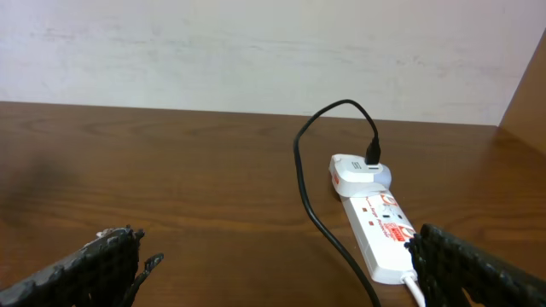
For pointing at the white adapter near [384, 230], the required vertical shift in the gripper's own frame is down.
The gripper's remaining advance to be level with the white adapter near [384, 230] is 17 cm.
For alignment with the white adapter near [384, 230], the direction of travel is right.
